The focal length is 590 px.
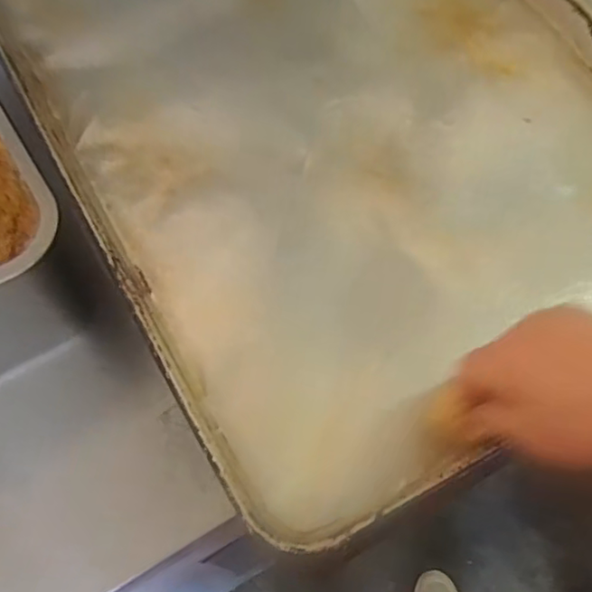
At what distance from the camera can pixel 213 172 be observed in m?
0.439

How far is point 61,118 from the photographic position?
462 millimetres

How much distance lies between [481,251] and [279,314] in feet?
0.467

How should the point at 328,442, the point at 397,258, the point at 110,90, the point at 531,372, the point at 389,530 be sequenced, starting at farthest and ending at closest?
the point at 389,530, the point at 110,90, the point at 397,258, the point at 328,442, the point at 531,372

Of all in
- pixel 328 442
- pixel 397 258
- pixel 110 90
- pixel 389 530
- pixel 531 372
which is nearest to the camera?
pixel 531 372

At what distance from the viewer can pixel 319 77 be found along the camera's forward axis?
474 millimetres

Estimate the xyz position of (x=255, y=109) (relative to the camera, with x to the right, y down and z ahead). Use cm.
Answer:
(-2.6, -13.0, 46.2)

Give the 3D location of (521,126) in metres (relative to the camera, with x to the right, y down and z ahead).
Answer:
(0.168, -0.119, 0.443)

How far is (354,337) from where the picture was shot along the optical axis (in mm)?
380

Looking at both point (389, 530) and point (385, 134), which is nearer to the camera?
point (385, 134)

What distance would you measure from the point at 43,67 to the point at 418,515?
1041 millimetres

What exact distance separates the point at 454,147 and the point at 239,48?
7.31 inches

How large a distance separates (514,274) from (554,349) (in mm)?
153

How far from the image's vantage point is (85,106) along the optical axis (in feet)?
1.504

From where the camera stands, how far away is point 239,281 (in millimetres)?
396

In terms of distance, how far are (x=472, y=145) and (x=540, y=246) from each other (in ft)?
0.292

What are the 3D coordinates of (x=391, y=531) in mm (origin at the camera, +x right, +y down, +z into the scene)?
(206, 499, 1166)

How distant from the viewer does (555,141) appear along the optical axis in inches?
17.20

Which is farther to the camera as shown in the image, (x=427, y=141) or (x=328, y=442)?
(x=427, y=141)

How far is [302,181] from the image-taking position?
43.2cm

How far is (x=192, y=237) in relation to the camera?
0.411 metres

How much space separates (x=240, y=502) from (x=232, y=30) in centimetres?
37.1
